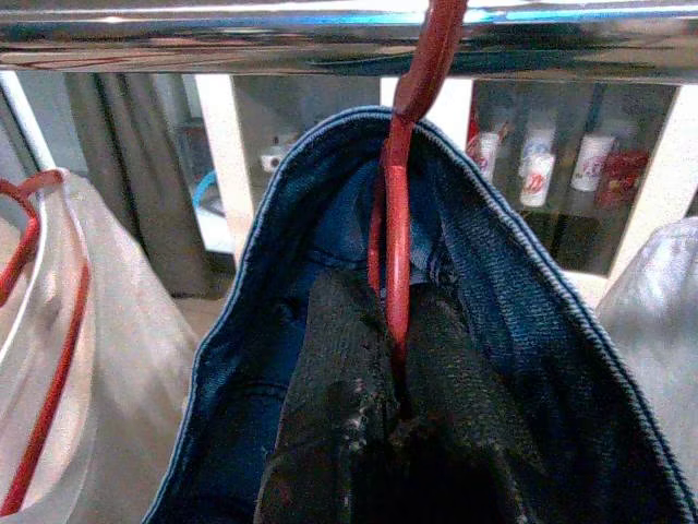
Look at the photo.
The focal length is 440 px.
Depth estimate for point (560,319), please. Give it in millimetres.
approx. 82 millimetres
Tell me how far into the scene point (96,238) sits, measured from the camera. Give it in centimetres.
approx. 34.1 centimetres
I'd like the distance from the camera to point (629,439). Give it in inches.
approx. 3.0 inches
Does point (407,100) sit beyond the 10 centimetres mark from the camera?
no
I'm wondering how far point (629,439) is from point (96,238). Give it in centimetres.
approx. 36.3 centimetres
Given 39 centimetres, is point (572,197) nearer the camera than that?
no
